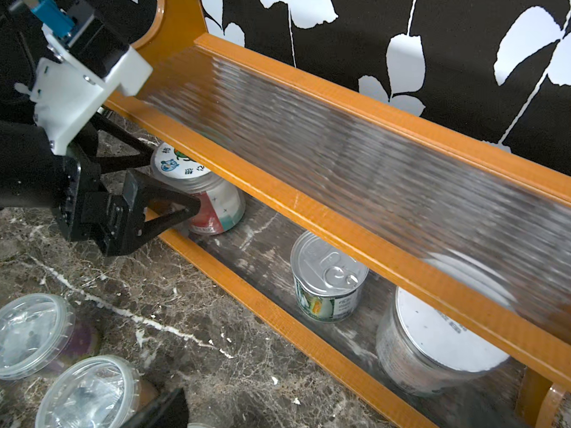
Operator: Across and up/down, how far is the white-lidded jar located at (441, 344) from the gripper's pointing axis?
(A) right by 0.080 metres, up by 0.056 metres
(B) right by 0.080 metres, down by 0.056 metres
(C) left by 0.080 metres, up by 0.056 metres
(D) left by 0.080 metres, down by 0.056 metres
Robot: (B) right by 0.080 metres, down by 0.056 metres
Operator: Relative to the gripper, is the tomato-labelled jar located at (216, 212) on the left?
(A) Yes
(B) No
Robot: (A) Yes
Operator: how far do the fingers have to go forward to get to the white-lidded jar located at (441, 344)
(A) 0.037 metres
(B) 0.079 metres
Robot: (B) 0.079 metres
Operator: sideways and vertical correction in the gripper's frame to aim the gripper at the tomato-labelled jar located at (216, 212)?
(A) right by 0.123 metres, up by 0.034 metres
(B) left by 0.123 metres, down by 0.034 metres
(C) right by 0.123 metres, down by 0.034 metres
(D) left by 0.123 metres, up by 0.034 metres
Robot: (B) left by 0.123 metres, down by 0.034 metres
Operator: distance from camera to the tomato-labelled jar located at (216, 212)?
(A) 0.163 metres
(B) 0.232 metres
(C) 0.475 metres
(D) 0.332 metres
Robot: (D) 0.332 metres
